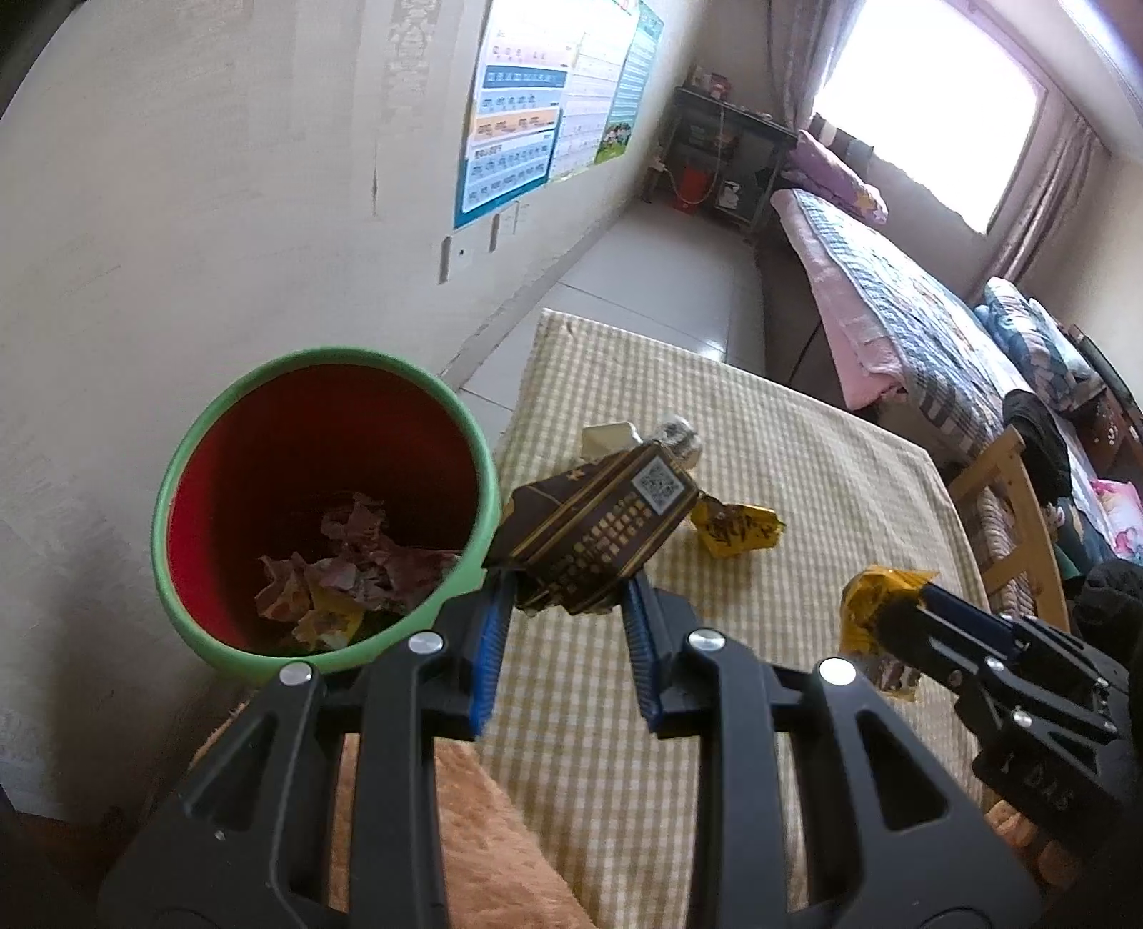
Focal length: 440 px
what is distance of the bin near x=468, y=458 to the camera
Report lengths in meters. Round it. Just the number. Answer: 0.29
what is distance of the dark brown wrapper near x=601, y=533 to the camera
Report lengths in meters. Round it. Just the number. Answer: 0.11
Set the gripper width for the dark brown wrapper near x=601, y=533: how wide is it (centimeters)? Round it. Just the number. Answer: 4
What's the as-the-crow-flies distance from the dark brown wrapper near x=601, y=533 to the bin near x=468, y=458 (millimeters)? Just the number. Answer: 199
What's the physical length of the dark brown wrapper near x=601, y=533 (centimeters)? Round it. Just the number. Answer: 6
